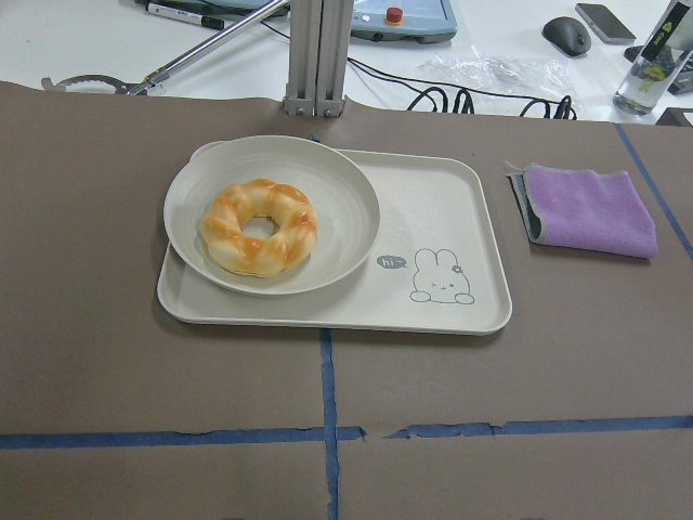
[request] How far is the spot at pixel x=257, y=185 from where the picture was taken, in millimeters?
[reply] 473
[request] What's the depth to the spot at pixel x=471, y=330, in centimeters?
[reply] 42.9
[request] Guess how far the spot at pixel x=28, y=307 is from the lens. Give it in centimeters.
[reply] 40.8
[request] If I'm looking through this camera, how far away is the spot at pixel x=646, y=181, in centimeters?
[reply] 60.2
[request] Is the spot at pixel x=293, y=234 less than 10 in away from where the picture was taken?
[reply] no
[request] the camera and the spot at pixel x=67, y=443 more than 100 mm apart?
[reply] yes
